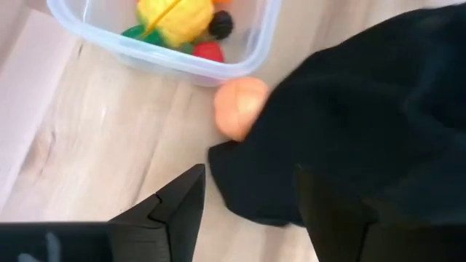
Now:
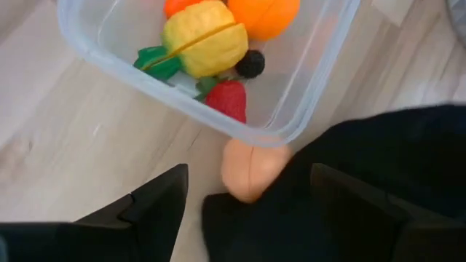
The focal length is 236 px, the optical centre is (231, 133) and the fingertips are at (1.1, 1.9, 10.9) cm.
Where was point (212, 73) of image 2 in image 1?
[188, 39]
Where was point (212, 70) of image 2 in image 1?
[187, 35]
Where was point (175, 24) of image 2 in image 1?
[146, 1]
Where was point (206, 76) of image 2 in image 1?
[184, 42]
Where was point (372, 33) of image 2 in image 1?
out of view
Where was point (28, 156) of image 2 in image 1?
[55, 143]
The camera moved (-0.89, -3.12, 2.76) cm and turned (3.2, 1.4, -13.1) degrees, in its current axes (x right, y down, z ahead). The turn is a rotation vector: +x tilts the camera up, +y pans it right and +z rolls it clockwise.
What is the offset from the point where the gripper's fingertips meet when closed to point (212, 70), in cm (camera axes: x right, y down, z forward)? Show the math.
Match in image 1: (187, 35)
Lens distortion: small
With the camera's turn undone = (187, 35) rotated by (-3.2, -1.4, 13.1) degrees = (204, 42)
Shift in y = 42 - 70 = -28 px
Pixels from centre = 42 - 133 = -91 px
Depth = (focal length * move down - pixels from centre * move ahead) / shift = (236 * (-3.12) - (-91) * 2.76) / (-28) = (-736.32 - (-251.16)) / (-28) = -485.16 / (-28) = 17.3 cm
Right of the camera = (x - centre x) * depth / focal length = (212 - 231) * 17.3 / 236 = -1.4 cm
Down from the camera = (y - centre y) * depth / focal length = (70 - 133) * 17.3 / 236 = -4.6 cm
From the fingertips = (right, down, depth) - fingertips = (-1.4, -4.6, 17.3) - (1.1, 1.9, 10.9) = (-2.5, -6.5, 6.4) cm
Would the fingertips close on that exact spot? no
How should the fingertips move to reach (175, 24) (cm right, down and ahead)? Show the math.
Match in image 1: (146, 1)
Lens distortion: small
With the camera's turn undone = (146, 1) rotated by (-3.2, -1.4, 13.1) degrees = (172, 1)
Shift in y = 1 - 24 = -23 px
Pixels from centre = 1 - 133 = -132 px
Depth = (focal length * move down - pixels from centre * move ahead) / shift = (236 * (-3.12) - (-132) * 2.76) / (-23) = (-736.32 - (-364.32)) / (-23) = -372 / (-23) = 16.2 cm
Right of the camera = (x - centre x) * depth / focal length = (175 - 231) * 16.2 / 236 = -3.8 cm
Down from the camera = (y - centre y) * depth / focal length = (24 - 133) * 16.2 / 236 = -7.5 cm
From the fingertips = (right, down, depth) - fingertips = (-3.8, -7.5, 16.2) - (1.1, 1.9, 10.9) = (-4.9, -9.4, 5.3) cm
Would the fingertips close on that exact spot? no
